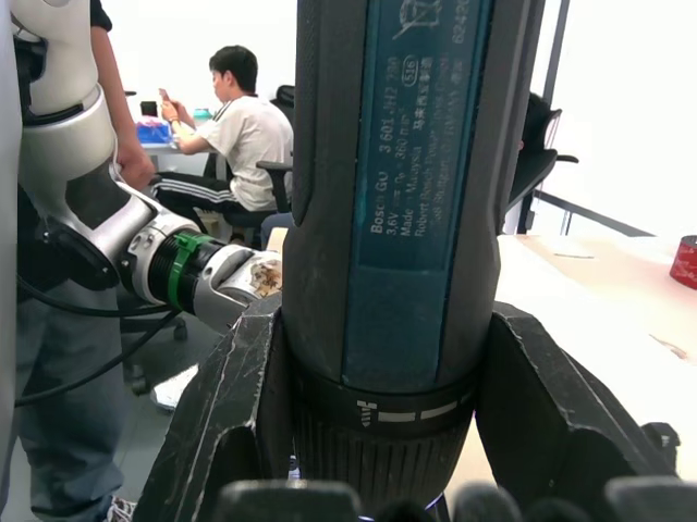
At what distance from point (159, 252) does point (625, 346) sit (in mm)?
408

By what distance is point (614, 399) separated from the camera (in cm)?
6.1

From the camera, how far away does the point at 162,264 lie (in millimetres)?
296

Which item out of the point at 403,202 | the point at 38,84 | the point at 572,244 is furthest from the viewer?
the point at 572,244

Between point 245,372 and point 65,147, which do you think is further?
point 65,147

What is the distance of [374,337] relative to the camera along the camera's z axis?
6.6 centimetres

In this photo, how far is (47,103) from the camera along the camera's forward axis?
23.9 centimetres

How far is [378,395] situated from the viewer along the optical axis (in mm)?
70

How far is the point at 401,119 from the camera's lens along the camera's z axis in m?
0.06

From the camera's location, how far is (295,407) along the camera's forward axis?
8.2cm

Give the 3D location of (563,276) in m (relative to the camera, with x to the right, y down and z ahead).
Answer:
(0.273, 0.024, 0.551)

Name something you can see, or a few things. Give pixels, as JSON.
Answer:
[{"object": "person", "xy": [234, 131]}]

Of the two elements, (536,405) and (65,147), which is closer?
(536,405)

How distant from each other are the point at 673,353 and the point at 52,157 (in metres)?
0.52

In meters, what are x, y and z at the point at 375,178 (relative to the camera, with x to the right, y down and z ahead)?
(0.003, -0.011, 0.060)

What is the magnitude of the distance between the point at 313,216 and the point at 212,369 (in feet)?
0.09

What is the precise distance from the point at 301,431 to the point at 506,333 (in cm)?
4.3

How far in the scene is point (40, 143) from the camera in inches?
9.90
